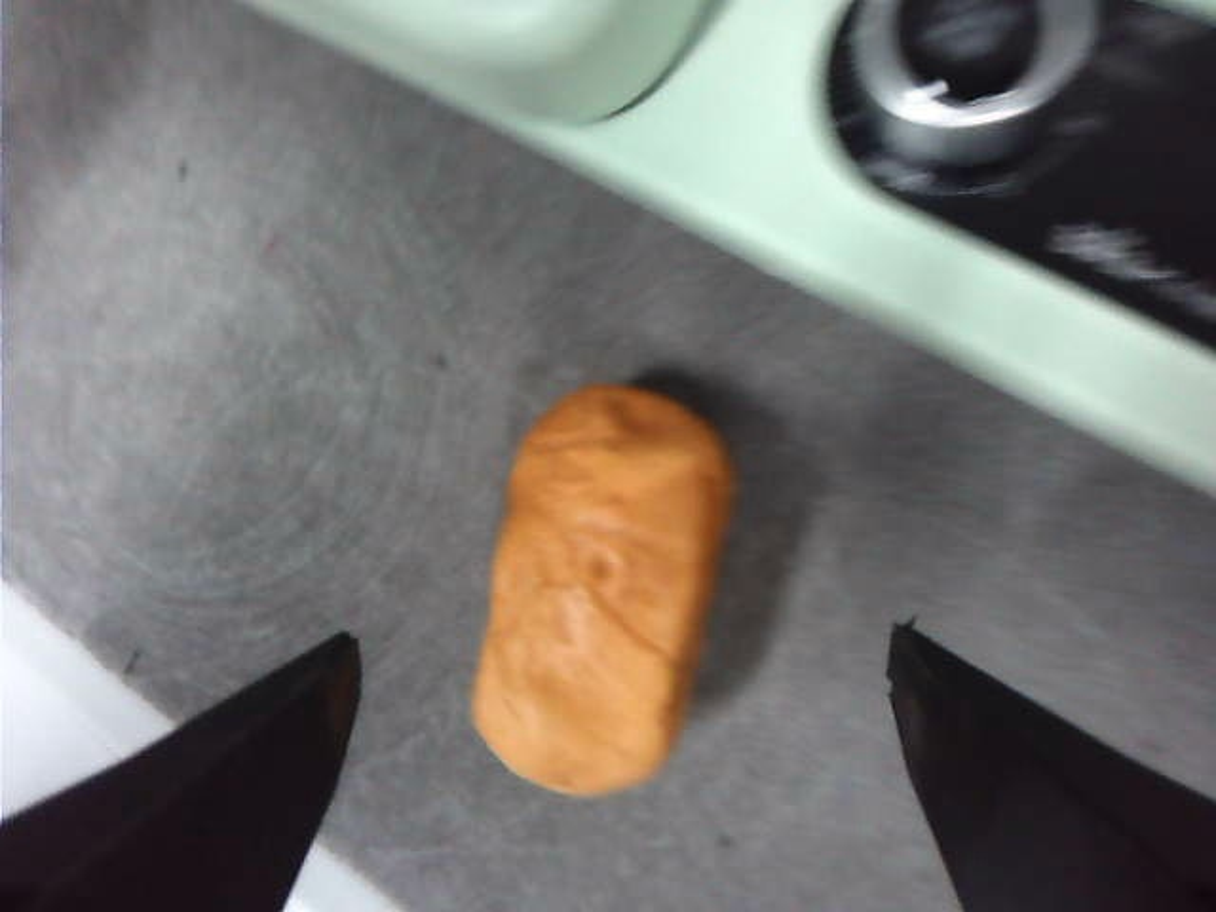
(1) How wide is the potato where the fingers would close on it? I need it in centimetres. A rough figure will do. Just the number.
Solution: 5
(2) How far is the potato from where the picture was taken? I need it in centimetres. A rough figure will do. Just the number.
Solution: 18
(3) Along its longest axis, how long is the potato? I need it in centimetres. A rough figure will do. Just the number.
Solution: 9
